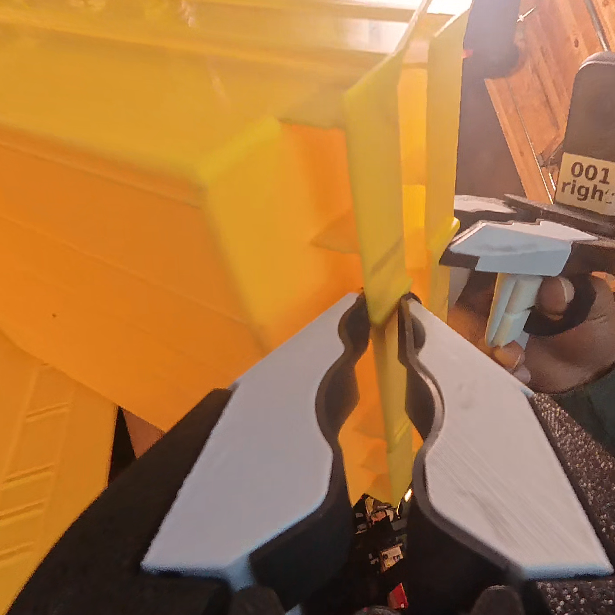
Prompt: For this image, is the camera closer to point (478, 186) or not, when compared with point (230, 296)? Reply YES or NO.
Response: NO

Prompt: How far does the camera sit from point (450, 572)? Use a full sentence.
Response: Point (450, 572) lies at roughly 2.6 in from the camera.

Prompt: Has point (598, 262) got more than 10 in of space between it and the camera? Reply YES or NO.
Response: NO

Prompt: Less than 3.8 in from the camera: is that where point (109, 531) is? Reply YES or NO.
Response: YES

